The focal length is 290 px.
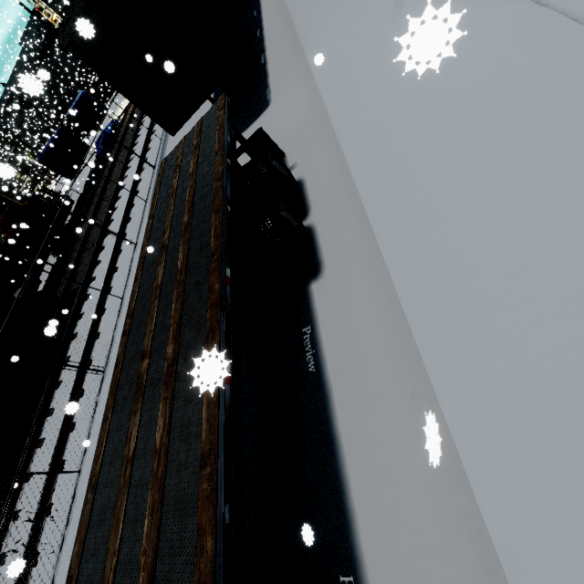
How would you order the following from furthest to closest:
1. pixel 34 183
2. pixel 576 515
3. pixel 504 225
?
pixel 34 183 > pixel 504 225 > pixel 576 515

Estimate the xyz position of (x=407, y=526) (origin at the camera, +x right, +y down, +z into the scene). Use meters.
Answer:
(1.01, 2.05, 2.55)

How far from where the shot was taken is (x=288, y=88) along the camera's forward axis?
7500 millimetres

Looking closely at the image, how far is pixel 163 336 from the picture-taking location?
10.8ft

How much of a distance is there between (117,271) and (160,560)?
8781 mm

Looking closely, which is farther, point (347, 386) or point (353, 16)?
point (353, 16)

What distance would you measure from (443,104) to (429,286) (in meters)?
2.34

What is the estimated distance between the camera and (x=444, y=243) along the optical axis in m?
2.82

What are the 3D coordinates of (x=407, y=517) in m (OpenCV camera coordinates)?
(1.02, 1.99, 2.57)

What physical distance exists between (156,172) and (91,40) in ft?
16.6

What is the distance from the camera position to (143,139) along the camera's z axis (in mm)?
14977

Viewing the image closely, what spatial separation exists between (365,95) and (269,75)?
5686mm

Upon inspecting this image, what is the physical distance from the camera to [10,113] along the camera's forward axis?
48.1 m

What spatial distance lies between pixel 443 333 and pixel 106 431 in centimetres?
364

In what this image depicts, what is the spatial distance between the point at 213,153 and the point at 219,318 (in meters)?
3.05

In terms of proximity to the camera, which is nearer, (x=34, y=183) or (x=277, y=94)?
(x=277, y=94)

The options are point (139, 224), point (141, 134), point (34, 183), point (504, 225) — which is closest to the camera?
point (504, 225)

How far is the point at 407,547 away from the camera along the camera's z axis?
2.49m

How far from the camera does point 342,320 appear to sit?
3758 millimetres

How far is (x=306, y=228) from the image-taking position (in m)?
4.92

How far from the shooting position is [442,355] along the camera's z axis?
245cm

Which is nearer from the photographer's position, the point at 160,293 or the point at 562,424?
the point at 562,424

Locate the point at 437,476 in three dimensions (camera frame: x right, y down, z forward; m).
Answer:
(1.27, 1.61, 2.55)
